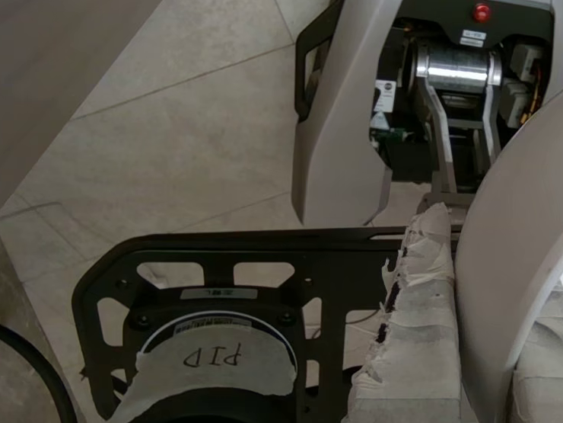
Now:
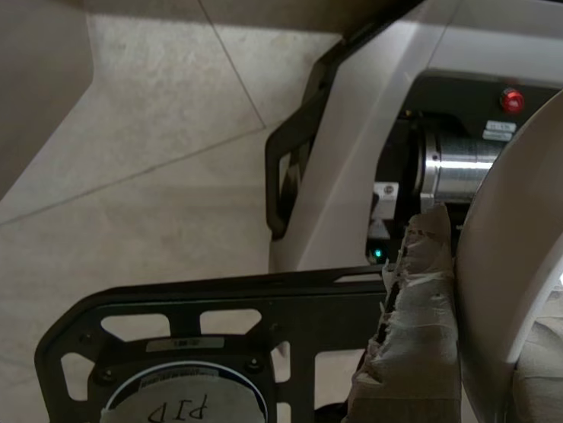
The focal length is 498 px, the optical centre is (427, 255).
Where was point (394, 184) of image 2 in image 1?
[392, 82]
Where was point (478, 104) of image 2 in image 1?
[456, 14]
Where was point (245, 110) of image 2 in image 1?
[278, 27]
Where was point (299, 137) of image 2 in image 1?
[321, 37]
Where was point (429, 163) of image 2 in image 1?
[420, 68]
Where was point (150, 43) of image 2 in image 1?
out of view
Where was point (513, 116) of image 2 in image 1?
[483, 26]
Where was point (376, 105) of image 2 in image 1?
[378, 11]
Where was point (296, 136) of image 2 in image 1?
[319, 37]
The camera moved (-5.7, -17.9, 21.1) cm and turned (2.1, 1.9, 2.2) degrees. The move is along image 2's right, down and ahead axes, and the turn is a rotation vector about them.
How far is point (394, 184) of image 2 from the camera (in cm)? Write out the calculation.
Same point in image 1: (392, 82)
Lens distortion: small
Corrected for the turn = (392, 82) rotated by (-2.1, -1.9, -2.2) degrees = (370, 103)
Disparity in y = 103 − 184 = -81 px
Pixels from centre = 103 − 255 = -152 px
Depth = (focal length × move down − pixels from centre × move ahead) ÷ disparity = (498 × (-17.9) − (-152) × 21.1) ÷ (-81) = (-8914.2 − (-3207.2)) ÷ (-81) = -5707 ÷ (-81) = 70.5 cm
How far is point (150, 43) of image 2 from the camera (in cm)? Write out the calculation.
Same point in image 1: out of view, so can't triangulate
Depth ≈ 70.9 cm
